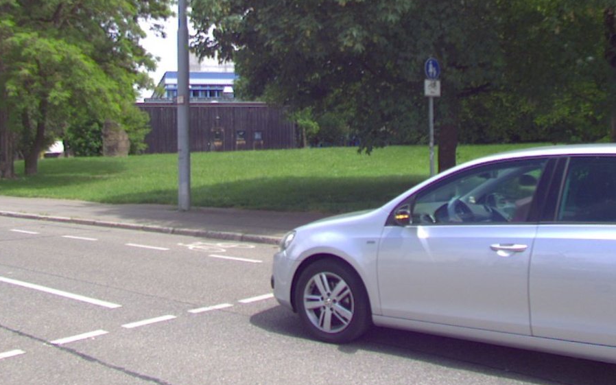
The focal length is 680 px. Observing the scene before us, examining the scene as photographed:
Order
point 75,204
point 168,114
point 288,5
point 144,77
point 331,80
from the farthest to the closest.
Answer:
1. point 168,114
2. point 144,77
3. point 75,204
4. point 331,80
5. point 288,5

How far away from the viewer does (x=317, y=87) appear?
52.2 feet

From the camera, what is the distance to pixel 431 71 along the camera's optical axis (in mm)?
13361

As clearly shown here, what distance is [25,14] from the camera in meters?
31.5

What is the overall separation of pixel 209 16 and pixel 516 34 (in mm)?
7539

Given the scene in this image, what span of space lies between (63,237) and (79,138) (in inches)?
1504

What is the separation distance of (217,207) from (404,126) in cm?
536

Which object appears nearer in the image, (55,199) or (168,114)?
(55,199)

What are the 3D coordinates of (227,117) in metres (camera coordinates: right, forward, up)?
(-6.80, 56.84, 6.09)

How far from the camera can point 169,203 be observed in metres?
18.2

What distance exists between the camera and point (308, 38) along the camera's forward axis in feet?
38.2

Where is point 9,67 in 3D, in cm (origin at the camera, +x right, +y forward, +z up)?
(-1286, 2842, 520)

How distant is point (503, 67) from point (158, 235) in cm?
762

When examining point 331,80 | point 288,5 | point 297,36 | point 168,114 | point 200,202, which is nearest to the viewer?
point 288,5

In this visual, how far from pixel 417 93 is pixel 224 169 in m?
17.8

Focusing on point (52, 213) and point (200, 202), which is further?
point (200, 202)

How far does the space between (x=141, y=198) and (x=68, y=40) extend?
9656mm

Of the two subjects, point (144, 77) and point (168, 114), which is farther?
point (168, 114)

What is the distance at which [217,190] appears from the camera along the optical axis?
2078 cm

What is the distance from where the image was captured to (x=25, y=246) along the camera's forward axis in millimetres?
10720

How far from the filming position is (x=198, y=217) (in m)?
14.4

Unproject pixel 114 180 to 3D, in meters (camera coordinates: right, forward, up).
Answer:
(-8.04, 28.05, 0.49)

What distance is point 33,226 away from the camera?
14.2 metres
